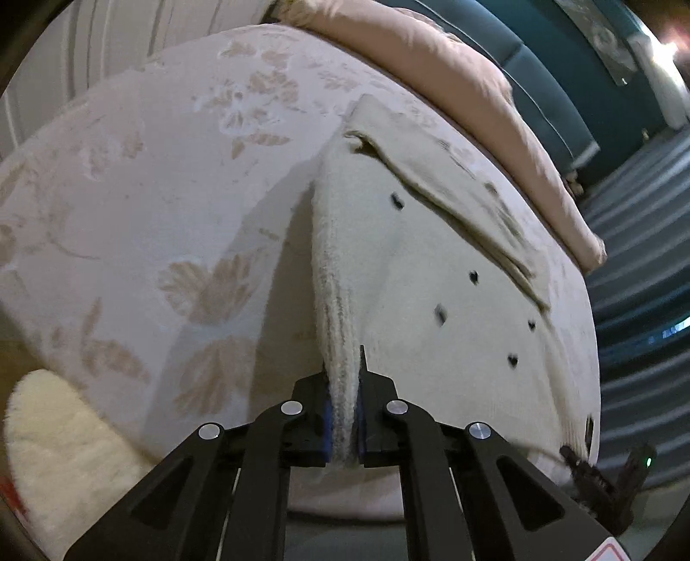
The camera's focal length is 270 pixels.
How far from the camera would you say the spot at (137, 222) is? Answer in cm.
Approximately 14.7 cm
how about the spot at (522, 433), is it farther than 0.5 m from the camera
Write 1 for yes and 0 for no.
0
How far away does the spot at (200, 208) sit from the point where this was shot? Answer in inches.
Approximately 7.0 in
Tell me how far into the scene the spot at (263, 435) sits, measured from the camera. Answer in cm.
Approximately 6.4 cm
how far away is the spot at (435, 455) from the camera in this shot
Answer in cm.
Approximately 5.7 cm
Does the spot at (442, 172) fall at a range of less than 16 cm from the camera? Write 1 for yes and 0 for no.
0
